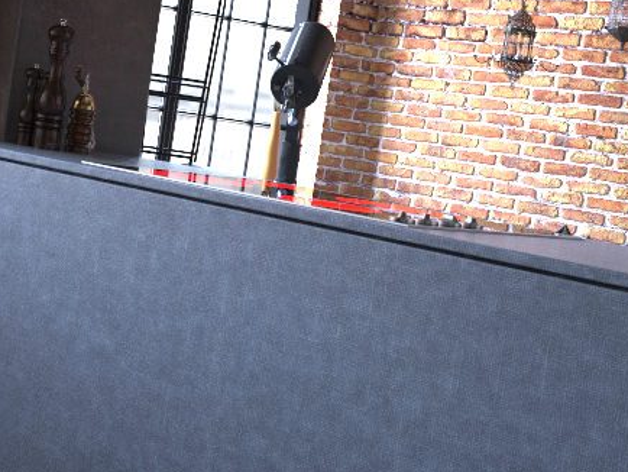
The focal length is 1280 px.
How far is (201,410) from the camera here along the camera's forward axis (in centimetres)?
207

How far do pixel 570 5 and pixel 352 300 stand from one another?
14.5ft

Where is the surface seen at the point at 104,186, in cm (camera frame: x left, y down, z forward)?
(37, -9, 225)

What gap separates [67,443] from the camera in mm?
2284

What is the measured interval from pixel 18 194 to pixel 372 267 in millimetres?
866

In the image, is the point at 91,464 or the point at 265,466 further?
the point at 91,464

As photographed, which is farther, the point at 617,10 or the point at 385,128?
the point at 385,128

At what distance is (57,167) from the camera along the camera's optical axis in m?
2.34

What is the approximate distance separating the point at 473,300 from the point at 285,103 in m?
3.69

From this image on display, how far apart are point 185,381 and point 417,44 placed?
469 centimetres

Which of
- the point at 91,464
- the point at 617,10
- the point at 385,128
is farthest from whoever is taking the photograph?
the point at 385,128

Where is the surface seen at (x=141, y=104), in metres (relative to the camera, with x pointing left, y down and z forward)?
(0.42, -0.32, 3.09)

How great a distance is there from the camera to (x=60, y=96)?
2694 mm

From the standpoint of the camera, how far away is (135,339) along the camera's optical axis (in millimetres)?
2177

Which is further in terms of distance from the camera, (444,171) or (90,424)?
(444,171)

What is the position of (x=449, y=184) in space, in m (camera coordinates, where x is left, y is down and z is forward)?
(-0.67, -0.26, 6.41)

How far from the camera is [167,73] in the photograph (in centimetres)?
647

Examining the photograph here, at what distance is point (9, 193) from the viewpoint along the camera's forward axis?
7.98 feet

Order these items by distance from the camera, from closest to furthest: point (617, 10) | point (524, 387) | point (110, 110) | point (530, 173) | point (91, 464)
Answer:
point (524, 387)
point (91, 464)
point (110, 110)
point (617, 10)
point (530, 173)

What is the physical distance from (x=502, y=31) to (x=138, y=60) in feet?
11.5

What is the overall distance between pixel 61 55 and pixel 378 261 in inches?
44.6

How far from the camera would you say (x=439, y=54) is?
21.2 feet

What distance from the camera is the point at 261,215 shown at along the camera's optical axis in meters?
2.01
